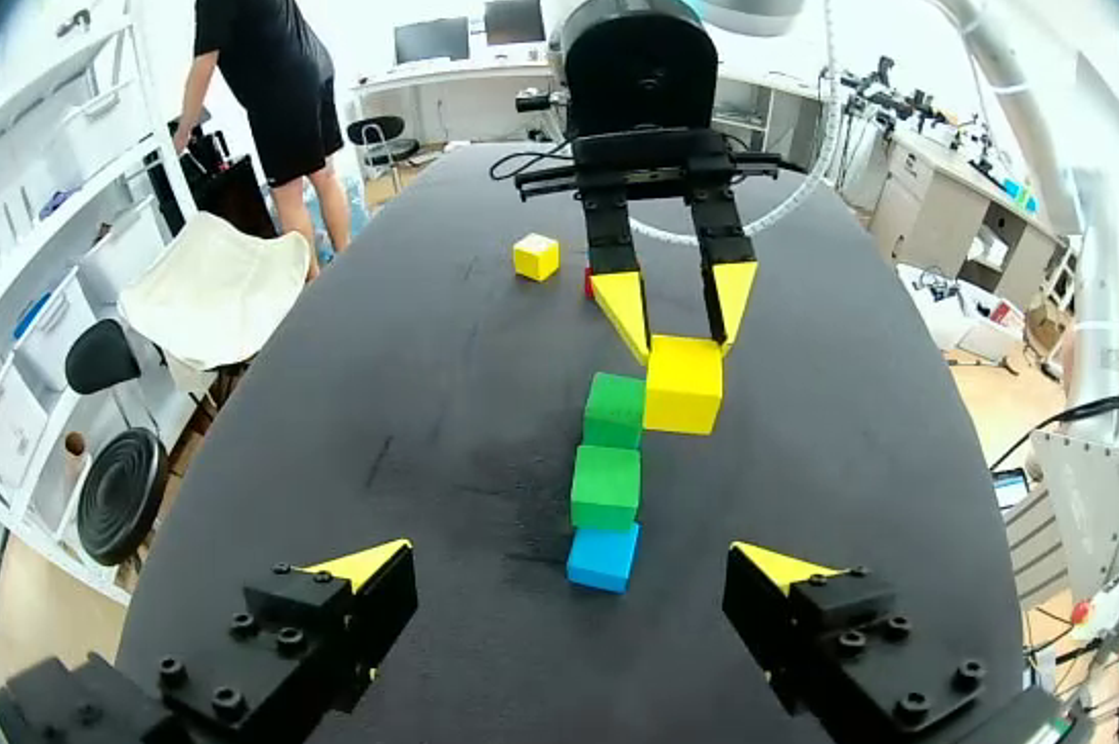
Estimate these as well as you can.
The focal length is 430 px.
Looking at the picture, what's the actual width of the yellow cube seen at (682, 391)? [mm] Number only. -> 31
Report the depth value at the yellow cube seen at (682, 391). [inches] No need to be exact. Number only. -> 7
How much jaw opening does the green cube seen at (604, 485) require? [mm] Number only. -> 31
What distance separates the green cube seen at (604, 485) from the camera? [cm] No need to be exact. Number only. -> 19
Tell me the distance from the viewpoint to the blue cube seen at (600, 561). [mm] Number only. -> 197
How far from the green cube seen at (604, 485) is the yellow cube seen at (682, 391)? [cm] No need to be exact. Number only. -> 6
